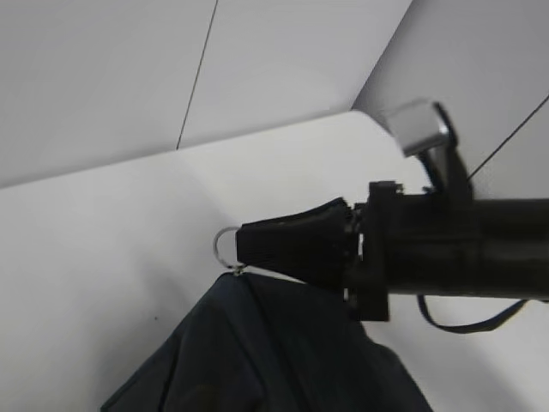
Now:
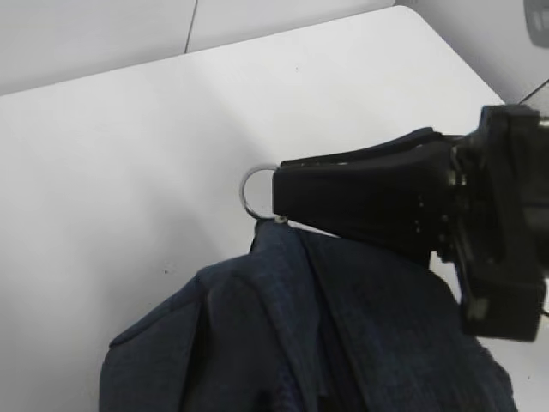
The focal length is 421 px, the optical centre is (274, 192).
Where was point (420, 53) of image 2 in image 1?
[373, 147]
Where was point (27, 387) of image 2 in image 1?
out of view
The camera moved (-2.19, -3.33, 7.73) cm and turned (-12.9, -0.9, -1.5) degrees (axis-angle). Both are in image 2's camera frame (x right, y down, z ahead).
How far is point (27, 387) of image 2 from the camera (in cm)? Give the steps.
In image 1: out of view, so can't triangulate
Estimated depth ≈ 26.7 cm
